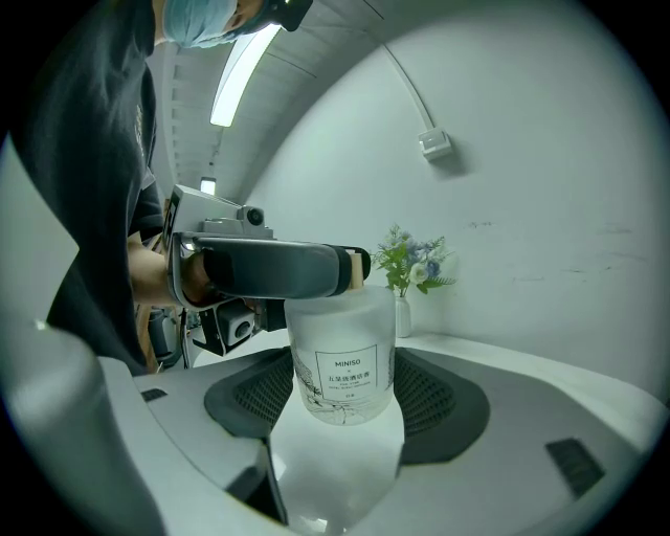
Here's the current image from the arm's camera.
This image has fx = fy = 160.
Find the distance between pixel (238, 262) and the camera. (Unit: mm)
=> 60 mm.
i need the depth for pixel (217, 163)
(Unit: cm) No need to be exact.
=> The camera is 174 cm from pixel (217, 163).
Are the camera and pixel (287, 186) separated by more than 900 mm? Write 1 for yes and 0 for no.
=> 1
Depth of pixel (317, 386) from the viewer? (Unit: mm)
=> About 79 mm.
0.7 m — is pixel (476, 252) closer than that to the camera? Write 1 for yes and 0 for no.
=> 1
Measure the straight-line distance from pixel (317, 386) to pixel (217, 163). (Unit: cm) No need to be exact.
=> Looks like 290 cm.
